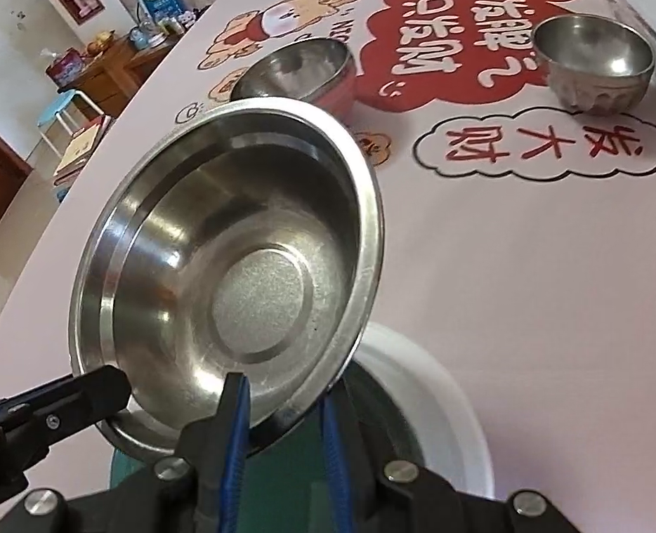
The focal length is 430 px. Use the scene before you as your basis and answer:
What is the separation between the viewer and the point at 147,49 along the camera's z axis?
213.6cm

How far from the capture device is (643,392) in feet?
0.596

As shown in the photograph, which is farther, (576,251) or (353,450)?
(576,251)

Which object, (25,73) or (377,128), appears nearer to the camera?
(377,128)

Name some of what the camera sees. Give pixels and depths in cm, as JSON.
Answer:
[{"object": "small steel bowl", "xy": [594, 63], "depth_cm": 28.3}]

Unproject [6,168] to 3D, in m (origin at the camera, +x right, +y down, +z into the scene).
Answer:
(-2.650, -0.851, 2.780)

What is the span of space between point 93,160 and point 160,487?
0.643 metres

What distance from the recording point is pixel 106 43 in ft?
6.987

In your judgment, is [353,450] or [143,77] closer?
[353,450]

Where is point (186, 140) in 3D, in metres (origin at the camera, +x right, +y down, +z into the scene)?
(-0.064, -0.058, 0.183)

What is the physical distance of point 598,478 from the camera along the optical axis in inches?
6.64

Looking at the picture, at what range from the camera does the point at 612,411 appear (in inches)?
7.26

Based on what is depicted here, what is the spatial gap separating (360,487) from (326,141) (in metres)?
0.113

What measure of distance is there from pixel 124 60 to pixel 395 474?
2.715m

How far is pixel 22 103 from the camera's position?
2787mm

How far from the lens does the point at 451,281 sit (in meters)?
0.265

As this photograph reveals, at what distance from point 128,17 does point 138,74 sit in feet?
1.400

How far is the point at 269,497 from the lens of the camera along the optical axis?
19.5 centimetres
